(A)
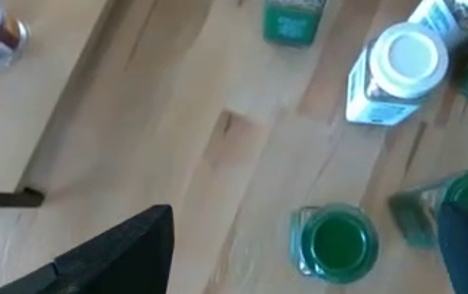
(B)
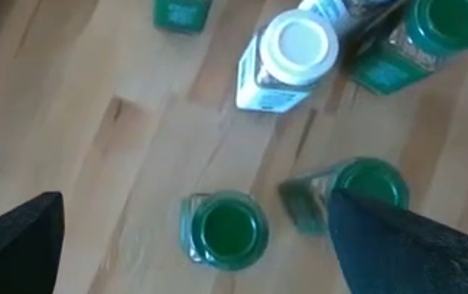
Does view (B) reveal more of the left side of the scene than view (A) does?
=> no
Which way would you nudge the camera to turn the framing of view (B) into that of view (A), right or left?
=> left
